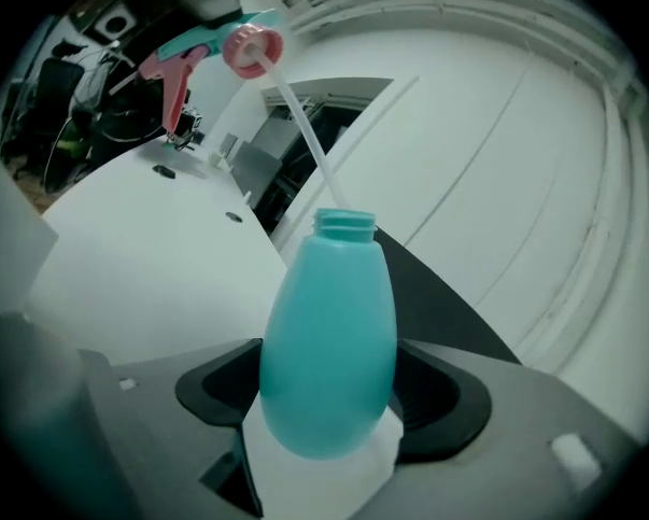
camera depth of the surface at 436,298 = 23.0 centimeters
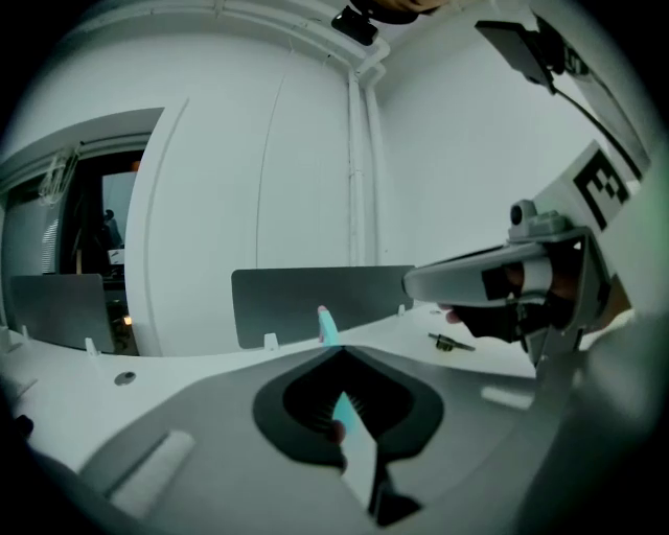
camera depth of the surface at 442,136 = 68.2 centimeters
